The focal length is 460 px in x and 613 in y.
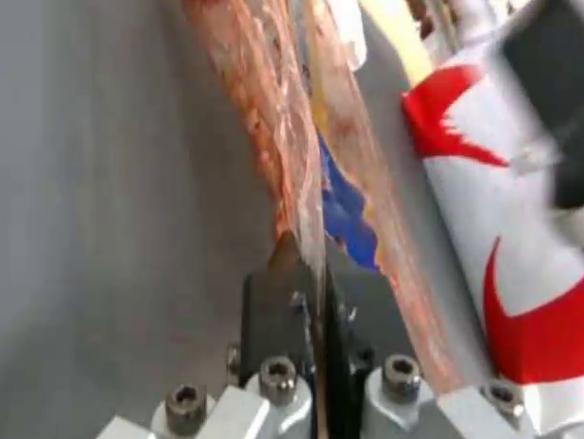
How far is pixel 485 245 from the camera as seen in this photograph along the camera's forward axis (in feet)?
1.413

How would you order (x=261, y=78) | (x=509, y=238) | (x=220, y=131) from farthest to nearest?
(x=509, y=238) > (x=220, y=131) > (x=261, y=78)

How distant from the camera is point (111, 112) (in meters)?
0.161

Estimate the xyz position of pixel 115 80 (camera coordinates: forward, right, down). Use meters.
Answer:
(0.168, -0.065, -0.038)

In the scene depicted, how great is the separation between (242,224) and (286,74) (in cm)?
6.1

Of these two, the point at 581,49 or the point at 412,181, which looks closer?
the point at 581,49

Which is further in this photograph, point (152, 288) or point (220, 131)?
point (220, 131)

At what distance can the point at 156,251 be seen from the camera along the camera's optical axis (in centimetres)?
15.5

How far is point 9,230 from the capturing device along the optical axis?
11.6cm

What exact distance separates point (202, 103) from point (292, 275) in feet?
0.347

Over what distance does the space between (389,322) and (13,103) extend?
0.377 ft

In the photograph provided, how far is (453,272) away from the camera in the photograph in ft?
1.448

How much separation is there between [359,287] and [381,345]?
0.018 metres

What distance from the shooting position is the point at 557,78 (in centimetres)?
14.9

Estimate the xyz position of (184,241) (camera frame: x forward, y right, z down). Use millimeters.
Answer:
(167, -40, 6)

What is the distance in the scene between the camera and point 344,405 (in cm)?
10.2

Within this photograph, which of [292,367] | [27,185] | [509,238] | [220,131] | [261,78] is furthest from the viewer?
[509,238]

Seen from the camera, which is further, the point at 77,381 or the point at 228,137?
the point at 228,137

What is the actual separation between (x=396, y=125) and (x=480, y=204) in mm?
98

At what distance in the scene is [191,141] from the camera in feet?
0.629

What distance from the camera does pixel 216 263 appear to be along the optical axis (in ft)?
0.582

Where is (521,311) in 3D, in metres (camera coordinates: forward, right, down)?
(0.400, 0.196, 0.060)

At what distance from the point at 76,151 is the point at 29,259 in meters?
0.034
